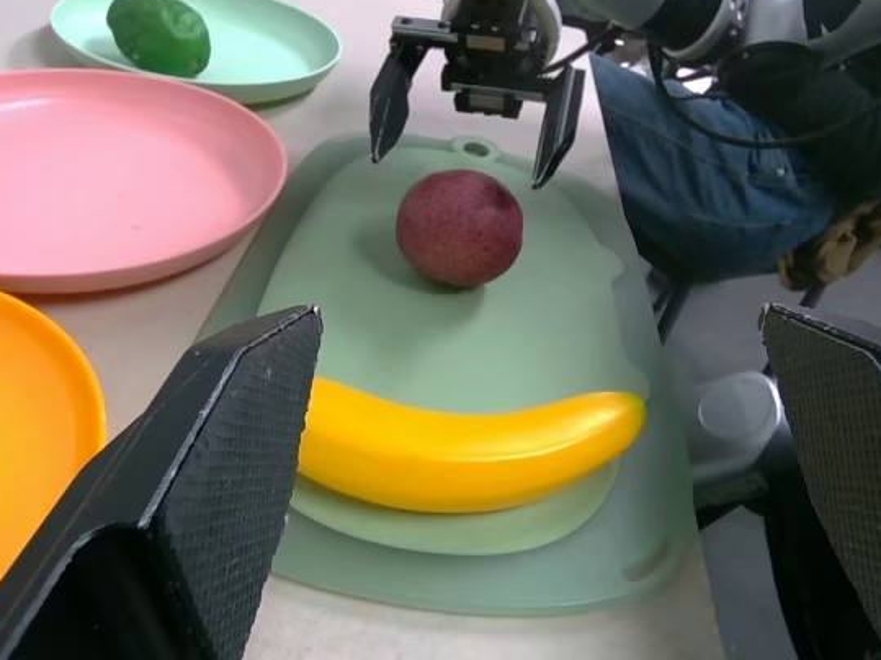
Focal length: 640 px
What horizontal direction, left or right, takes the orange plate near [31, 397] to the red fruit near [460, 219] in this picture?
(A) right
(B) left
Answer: (A)
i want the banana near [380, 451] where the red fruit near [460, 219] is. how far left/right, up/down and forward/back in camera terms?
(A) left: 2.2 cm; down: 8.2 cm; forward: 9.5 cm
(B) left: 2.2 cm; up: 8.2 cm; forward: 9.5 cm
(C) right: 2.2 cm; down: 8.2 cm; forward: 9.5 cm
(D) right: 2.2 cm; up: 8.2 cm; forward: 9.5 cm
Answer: (D)
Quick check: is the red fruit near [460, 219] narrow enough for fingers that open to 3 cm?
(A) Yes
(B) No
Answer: (B)
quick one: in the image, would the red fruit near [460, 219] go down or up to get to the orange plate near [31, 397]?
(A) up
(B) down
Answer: (B)
